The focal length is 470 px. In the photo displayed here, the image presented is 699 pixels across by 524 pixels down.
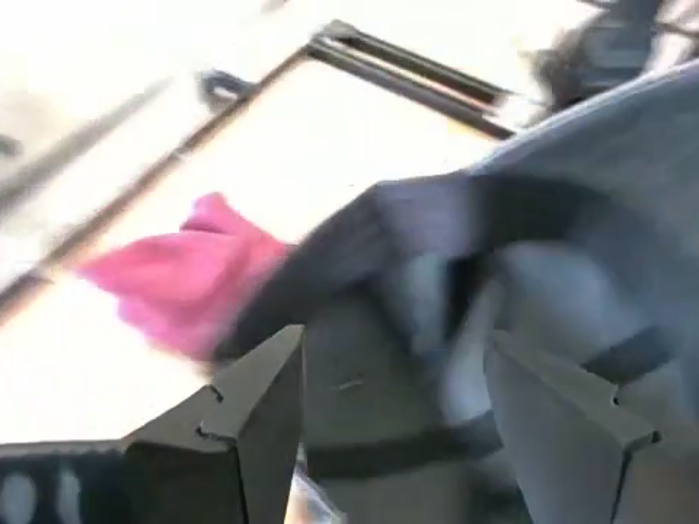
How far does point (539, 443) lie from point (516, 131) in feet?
1.882

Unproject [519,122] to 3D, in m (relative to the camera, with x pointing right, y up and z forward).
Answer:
(0.217, 0.178, 0.598)

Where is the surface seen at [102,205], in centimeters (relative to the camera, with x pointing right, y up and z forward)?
(-27.0, 6.1, 51.8)

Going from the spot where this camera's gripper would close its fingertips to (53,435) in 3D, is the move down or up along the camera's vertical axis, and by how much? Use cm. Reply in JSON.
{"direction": "down", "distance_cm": 12.7}

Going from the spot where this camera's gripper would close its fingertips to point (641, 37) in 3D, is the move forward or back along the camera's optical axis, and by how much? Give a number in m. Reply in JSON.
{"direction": "forward", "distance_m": 0.331}

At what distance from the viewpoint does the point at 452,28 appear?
28.51 inches

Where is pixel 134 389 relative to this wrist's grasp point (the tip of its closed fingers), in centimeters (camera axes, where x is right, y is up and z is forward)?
(-20.4, -9.4, 31.3)

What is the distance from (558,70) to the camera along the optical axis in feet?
1.656

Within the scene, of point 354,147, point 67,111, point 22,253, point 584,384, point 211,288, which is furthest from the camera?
point 67,111

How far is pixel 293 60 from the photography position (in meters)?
0.669

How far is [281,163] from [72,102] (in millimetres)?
1728

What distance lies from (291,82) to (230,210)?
31.3cm

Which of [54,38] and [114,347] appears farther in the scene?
[54,38]

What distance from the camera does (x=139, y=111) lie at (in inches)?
73.00

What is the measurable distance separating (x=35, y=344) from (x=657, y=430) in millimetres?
509

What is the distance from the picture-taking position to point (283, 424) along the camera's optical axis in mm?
81

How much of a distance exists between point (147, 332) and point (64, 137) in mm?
1718

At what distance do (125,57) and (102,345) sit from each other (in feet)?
6.456

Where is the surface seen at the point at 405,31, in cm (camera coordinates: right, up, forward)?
(8.5, 35.1, 71.5)

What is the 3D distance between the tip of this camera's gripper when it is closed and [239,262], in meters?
0.312

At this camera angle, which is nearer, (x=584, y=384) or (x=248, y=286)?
(x=584, y=384)

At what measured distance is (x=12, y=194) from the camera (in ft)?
5.313

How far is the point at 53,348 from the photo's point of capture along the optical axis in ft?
1.445

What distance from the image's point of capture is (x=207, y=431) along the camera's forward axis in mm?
60

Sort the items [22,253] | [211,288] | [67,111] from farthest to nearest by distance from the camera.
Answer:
[67,111]
[22,253]
[211,288]

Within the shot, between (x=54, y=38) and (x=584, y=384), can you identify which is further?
(x=54, y=38)

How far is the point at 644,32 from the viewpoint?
43.7cm
